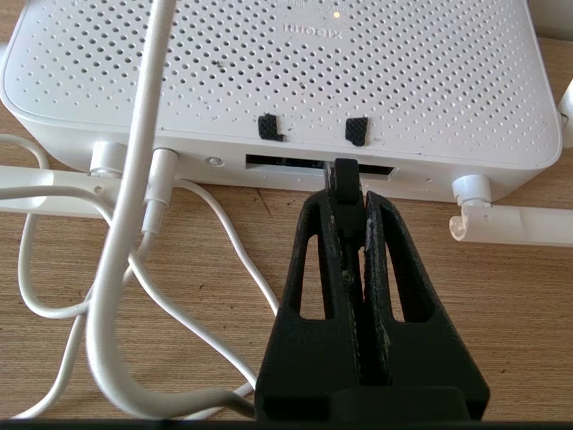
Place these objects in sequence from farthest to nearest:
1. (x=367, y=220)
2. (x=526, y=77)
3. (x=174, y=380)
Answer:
(x=526, y=77) → (x=174, y=380) → (x=367, y=220)

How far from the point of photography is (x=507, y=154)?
5.57 inches

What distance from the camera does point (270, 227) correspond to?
160 millimetres

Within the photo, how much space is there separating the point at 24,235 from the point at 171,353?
68 mm

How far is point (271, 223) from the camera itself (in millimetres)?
161

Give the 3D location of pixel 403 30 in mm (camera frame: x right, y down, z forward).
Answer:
(50, -79, 160)

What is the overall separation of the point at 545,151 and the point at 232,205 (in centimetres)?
12.8

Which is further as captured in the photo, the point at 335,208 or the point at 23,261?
the point at 23,261

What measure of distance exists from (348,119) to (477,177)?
0.06m

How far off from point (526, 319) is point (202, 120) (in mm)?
152

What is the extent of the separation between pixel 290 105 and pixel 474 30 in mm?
92

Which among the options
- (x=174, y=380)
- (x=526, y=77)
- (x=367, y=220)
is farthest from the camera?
(x=526, y=77)

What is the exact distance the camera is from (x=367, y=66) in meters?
0.15

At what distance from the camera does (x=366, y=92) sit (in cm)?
14.6

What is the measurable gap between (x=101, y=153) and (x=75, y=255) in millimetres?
41

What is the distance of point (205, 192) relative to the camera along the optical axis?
16.3cm

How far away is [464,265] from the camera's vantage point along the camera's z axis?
16.0 cm

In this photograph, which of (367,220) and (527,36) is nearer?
(367,220)

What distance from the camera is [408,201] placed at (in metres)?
0.17

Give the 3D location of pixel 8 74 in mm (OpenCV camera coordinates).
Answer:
(-95, -48, 137)

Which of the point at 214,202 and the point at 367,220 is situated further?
the point at 214,202

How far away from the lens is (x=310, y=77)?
14.7 cm

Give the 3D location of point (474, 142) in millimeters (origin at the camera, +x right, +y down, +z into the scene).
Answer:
(72, -28, 142)
